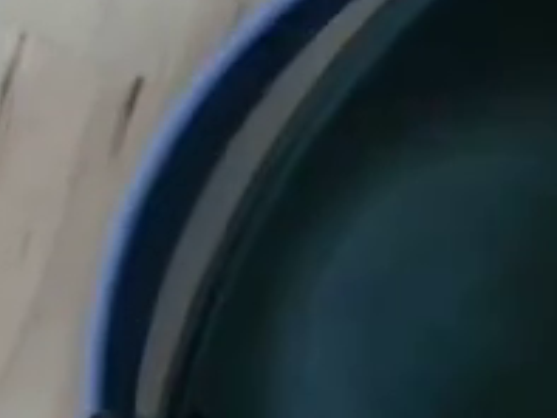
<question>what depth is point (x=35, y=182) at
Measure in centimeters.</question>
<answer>about 19.4 centimeters</answer>
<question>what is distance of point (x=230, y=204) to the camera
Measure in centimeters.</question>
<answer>about 9.4 centimeters</answer>
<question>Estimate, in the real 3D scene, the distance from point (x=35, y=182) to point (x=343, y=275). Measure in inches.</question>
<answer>about 3.5 inches</answer>
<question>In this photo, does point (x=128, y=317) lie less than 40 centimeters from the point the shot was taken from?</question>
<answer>yes</answer>
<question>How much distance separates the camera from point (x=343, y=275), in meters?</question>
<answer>about 0.132 meters</answer>
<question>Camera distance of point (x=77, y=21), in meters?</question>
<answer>about 0.194 meters</answer>
